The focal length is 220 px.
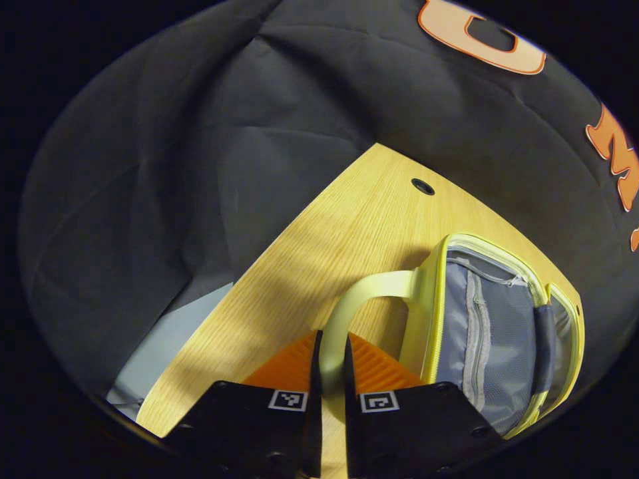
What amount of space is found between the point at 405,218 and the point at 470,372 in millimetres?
265

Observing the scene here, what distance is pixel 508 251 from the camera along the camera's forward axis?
0.21m

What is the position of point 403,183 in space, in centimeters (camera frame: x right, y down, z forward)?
(17.0, -13.0, 39.8)

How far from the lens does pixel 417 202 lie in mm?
361

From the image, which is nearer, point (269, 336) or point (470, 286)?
point (269, 336)

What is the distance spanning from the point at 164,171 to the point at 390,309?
0.56 meters

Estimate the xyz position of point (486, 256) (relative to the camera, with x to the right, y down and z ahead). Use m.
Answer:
(0.221, 0.024, 0.219)

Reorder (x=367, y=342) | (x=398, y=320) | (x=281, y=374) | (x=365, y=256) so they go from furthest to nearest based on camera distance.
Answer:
(x=365, y=256), (x=398, y=320), (x=367, y=342), (x=281, y=374)

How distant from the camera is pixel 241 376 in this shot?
12.3 cm

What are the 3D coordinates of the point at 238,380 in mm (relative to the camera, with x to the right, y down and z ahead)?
(-64, 121, 119)

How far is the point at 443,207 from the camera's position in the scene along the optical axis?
384mm

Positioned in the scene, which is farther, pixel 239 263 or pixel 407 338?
pixel 239 263

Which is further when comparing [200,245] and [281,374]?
[200,245]

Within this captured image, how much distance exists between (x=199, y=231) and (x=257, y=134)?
1.322ft

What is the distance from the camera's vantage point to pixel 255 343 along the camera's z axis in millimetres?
146

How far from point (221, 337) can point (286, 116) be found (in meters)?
0.54

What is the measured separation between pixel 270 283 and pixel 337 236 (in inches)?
4.07

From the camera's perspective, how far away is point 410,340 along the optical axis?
14.4 centimetres

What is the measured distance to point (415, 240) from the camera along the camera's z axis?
0.929ft

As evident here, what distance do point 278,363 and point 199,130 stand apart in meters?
0.57

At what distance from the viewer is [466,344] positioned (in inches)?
6.18

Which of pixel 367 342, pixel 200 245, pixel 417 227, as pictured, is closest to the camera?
pixel 367 342

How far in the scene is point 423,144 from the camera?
0.46 meters
